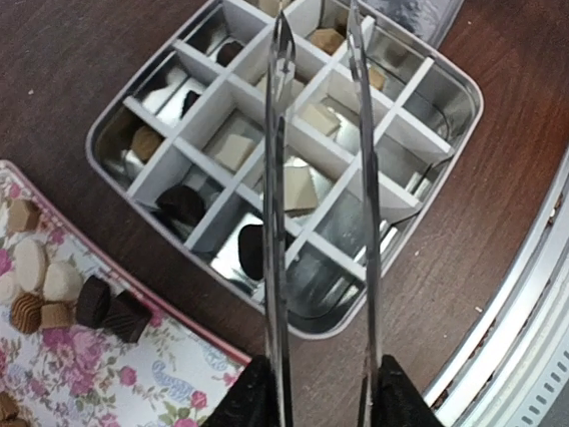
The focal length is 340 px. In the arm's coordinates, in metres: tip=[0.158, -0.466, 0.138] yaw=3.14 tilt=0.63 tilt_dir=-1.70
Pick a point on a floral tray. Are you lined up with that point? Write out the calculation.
Floral tray: pixel (73, 376)
Going straight down, the gripper lands at: (308, 324)
Error right in the image ≈ -0.176 m
Error up in the image ≈ -0.065 m
Image right, in the arm's axes = (cos(yaw), sin(yaw)) = (cos(3.14), sin(3.14)) = (-1.000, 0.002)
Image up, in the arm's axes = (-sin(yaw), cos(yaw)) = (-0.002, -1.000)
Move = error right · image right + error up · image up = -0.176 · (-1.000, 0.002) + (-0.065) · (-0.002, -1.000) = (0.176, 0.065) m
New position = tip + move = (0.158, -0.466) + (0.176, 0.065) = (0.334, -0.401) m
Length of the move = √(0.176² + 0.065²) = 0.188 m
Lined up (within 0.02 m)? 0.188 ≥ 0.02, so no
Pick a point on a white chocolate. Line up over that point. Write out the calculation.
White chocolate: pixel (235, 150)
Going straight down, the gripper lands at: (308, 324)
Error right in the image ≈ -0.042 m
Error up in the image ≈ 0.095 m
Image right, in the arm's axes = (cos(yaw), sin(yaw)) = (cos(3.14), sin(3.14)) = (-1.000, 0.002)
Image up, in the arm's axes = (-sin(yaw), cos(yaw)) = (-0.002, -1.000)
Move = error right · image right + error up · image up = -0.042 · (-1.000, 0.002) + 0.095 · (-0.002, -1.000) = (0.042, -0.095) m
New position = tip + move = (0.158, -0.466) + (0.042, -0.095) = (0.200, -0.561) m
Length of the move = √(0.042² + (-0.095)²) = 0.104 m
Already lined up (within 0.02 m)? 0.104 ≥ 0.02, so no
